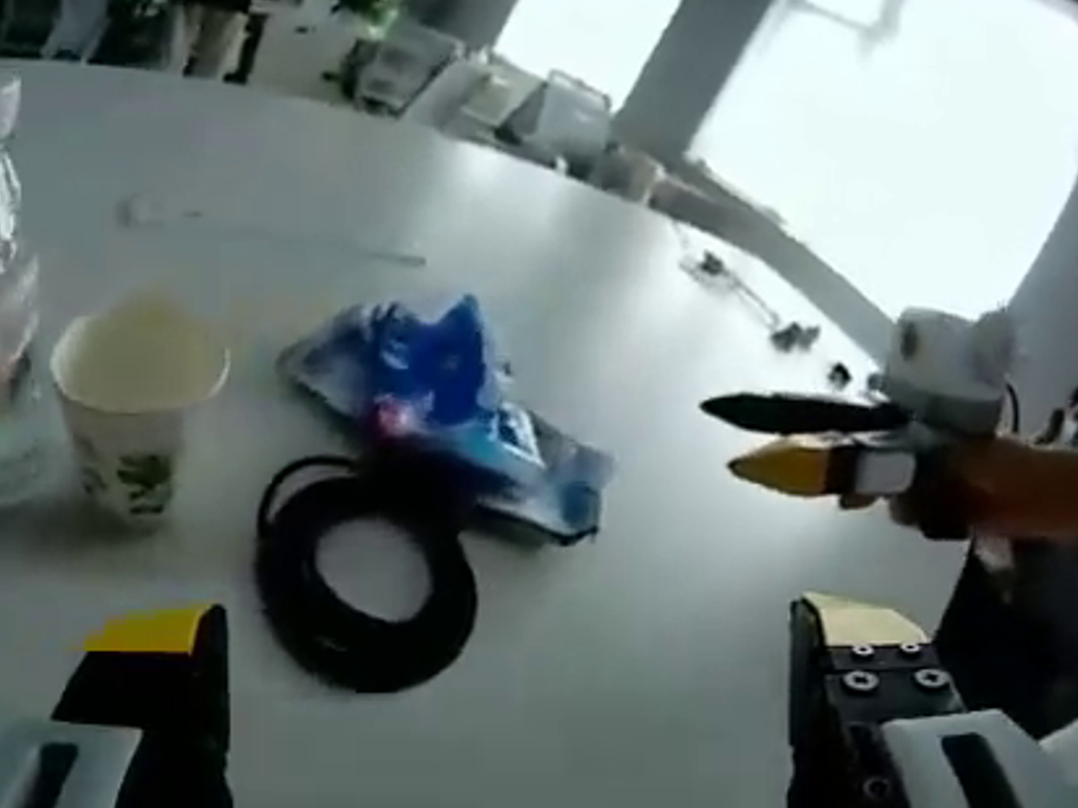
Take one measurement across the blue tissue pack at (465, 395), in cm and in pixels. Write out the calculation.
True size ≈ 20.5 cm
Edge pixels: (342, 315), (602, 485)
Size in the image = √((602 − 342)² + (485 − 315)²) = 311 px
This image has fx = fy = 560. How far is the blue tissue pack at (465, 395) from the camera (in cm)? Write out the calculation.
Depth = focal length × true size ÷ size in the image = 560 × 20.5 ÷ 311 = 36.9 cm
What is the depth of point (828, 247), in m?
2.01
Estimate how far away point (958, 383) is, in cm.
22.8
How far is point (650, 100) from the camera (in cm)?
270.2
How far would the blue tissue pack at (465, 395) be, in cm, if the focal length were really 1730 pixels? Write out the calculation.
Depth = focal length × true size ÷ size in the image = 1730 × 20.5 ÷ 311 = 114.0 cm
